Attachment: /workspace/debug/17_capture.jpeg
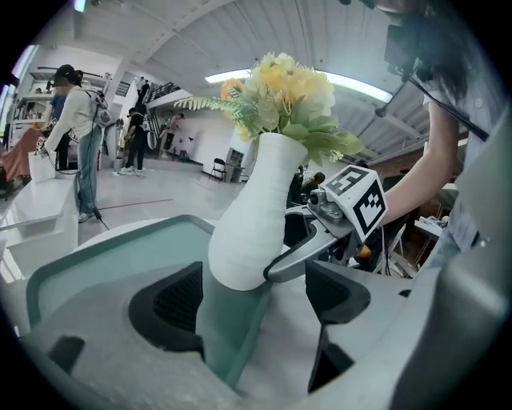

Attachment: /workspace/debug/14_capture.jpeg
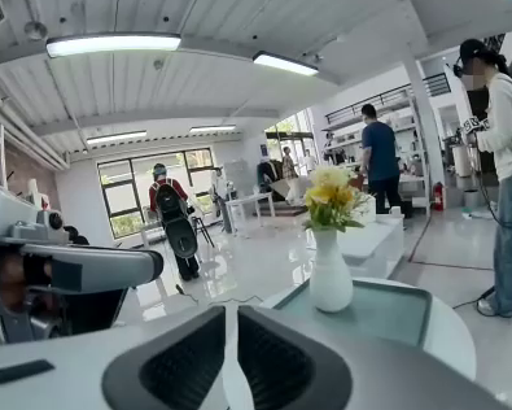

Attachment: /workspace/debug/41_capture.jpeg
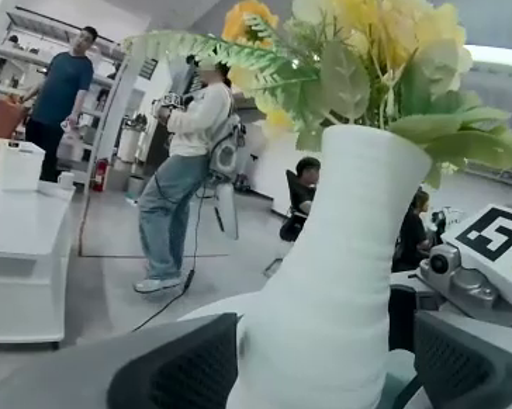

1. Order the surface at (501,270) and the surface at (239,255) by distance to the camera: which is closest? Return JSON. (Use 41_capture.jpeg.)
{"estimate": "surface at (501,270)"}
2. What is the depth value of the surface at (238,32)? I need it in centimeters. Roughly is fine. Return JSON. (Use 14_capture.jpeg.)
{"estimate_cm": 196}
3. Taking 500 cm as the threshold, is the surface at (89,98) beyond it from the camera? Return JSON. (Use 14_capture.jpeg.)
{"estimate": false}
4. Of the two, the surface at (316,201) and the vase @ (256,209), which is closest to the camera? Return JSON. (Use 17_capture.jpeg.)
{"estimate": "vase @ (256,209)"}
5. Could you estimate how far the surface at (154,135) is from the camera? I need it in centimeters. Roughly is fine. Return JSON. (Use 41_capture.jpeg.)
{"estimate_cm": 502}
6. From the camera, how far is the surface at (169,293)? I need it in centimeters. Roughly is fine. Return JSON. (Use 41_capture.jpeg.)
{"estimate_cm": 134}
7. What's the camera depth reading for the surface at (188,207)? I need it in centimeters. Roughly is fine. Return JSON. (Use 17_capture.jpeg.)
{"estimate_cm": 178}
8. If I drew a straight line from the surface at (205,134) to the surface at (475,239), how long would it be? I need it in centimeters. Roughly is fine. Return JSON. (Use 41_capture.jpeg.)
{"estimate_cm": 138}
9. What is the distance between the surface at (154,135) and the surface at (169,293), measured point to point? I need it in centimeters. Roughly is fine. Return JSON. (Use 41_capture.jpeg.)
{"estimate_cm": 464}
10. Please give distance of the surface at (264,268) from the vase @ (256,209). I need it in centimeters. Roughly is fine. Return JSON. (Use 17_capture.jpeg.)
{"estimate_cm": 7}
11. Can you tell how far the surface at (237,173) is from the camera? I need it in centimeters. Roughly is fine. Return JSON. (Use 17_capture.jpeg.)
{"estimate_cm": 492}
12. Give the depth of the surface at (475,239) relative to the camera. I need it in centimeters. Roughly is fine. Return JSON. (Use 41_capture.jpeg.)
{"estimate_cm": 11}
